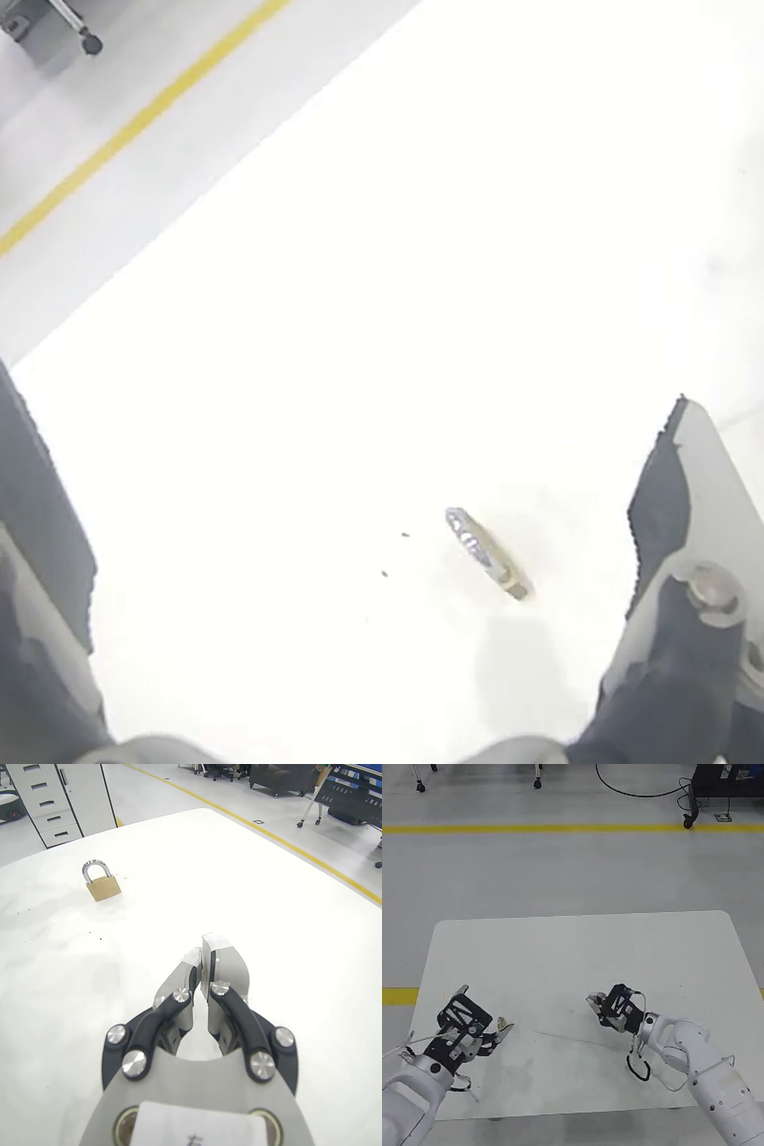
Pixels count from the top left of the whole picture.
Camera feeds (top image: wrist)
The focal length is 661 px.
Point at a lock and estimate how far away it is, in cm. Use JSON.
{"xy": [485, 555], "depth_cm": 32.5}
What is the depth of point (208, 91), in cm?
189.7
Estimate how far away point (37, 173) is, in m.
2.138
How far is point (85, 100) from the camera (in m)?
2.213
